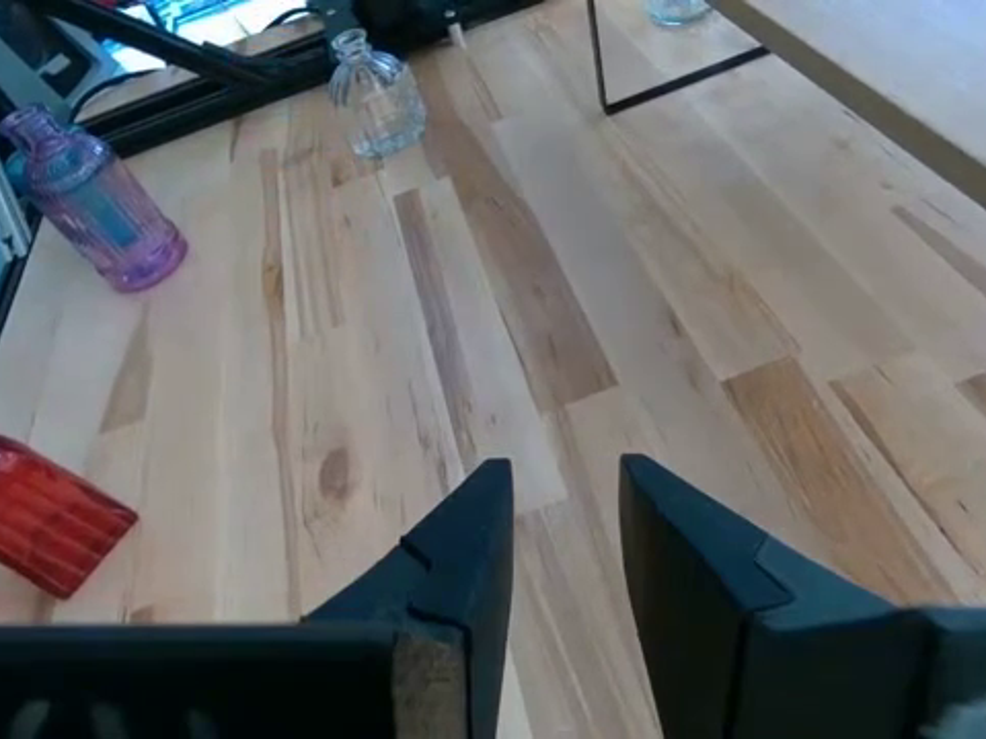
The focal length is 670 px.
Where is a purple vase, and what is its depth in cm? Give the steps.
Position in the image: (83, 187)
Endpoints: (55, 224), (123, 164)
Size in pixels = sqrt((123 - 55)^2 + (224 - 164)^2) = 91 px
Physical size ≈ 6.1 cm
Distance from the camera = focal length * physical size / size in pixels = 670 * 6.1 / 91 = 44.9 cm
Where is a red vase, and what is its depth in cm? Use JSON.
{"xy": [13, 503], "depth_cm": 30.7}
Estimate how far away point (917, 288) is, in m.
0.33
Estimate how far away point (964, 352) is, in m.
0.30
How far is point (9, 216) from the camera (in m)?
0.57
